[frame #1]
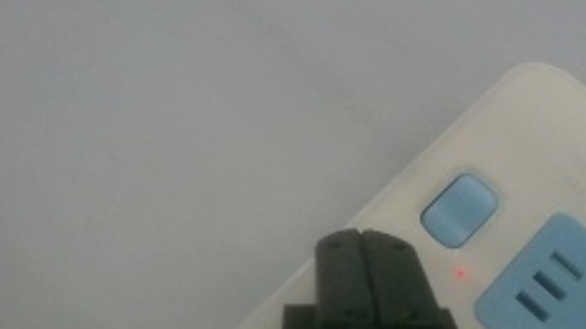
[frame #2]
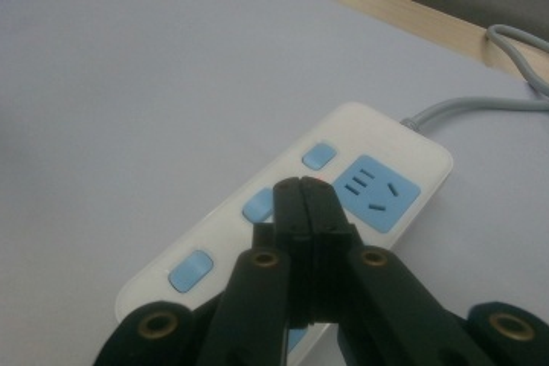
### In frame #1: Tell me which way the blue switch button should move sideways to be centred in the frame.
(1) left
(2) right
1

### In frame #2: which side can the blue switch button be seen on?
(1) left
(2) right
1

